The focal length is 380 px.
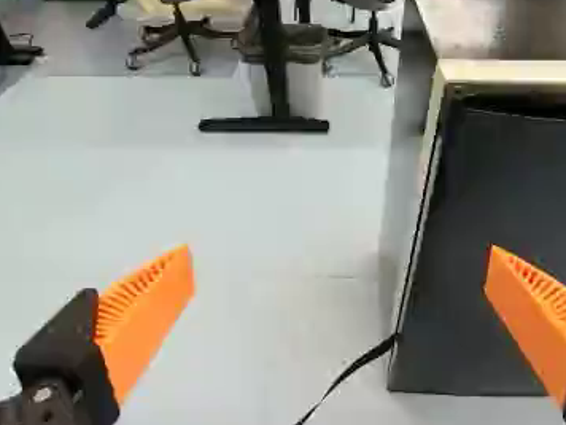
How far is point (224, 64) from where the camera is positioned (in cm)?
217.8

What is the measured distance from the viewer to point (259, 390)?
96.2 centimetres

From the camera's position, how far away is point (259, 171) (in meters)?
1.498

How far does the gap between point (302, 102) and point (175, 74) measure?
925mm

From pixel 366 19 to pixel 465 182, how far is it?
2.474 m

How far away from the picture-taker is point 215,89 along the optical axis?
6.475 feet

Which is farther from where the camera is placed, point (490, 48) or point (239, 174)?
point (239, 174)

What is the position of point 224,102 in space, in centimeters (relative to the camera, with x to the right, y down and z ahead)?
(-27.7, -53.6, 187.3)

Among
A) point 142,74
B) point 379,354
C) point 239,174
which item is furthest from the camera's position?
point 142,74

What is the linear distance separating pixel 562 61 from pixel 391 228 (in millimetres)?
523

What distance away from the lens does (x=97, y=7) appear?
3121 mm

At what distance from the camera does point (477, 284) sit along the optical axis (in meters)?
0.562

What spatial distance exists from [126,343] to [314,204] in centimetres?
121.6

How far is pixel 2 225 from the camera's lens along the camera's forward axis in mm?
1454

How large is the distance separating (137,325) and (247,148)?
4.863ft

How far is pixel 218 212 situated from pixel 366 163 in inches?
23.12

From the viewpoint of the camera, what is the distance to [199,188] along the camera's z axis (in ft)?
4.809

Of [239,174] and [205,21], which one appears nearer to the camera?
[239,174]

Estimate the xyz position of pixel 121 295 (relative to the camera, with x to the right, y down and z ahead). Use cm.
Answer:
(-5.8, 3.0, 15.5)

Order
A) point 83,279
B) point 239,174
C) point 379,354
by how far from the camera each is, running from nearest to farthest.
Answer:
point 379,354, point 83,279, point 239,174

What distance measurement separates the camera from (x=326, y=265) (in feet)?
3.844

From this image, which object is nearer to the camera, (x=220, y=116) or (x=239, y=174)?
(x=239, y=174)

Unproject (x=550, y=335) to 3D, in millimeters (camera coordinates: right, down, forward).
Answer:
(91, 42, 122)
